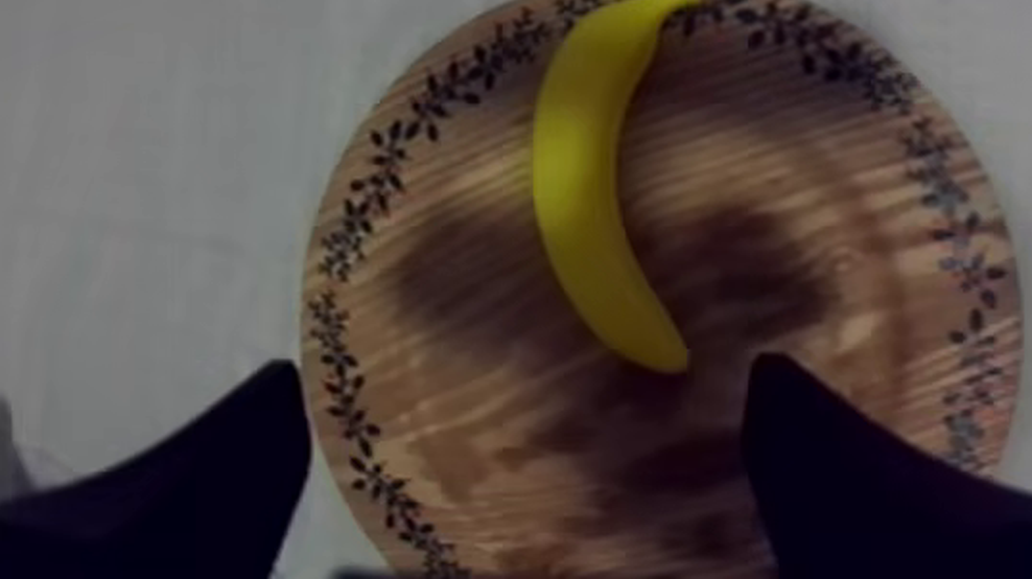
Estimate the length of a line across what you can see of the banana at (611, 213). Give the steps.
Real size ≈ 13.0 cm
Edge pixels: (605, 344), (622, 0)
Size in pixels = √((622 − 605)² + (344 − 0)²) = 344 px
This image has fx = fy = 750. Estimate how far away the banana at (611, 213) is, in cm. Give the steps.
Depth = focal length × real size ÷ size in pixels = 750 × 13.0 ÷ 344 = 28.3 cm
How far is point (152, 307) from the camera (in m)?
0.37
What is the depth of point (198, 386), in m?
0.36
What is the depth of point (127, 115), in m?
0.37
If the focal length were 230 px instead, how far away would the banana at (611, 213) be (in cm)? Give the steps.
Depth = focal length × real size ÷ size in pixels = 230 × 13.0 ÷ 344 = 8.7 cm
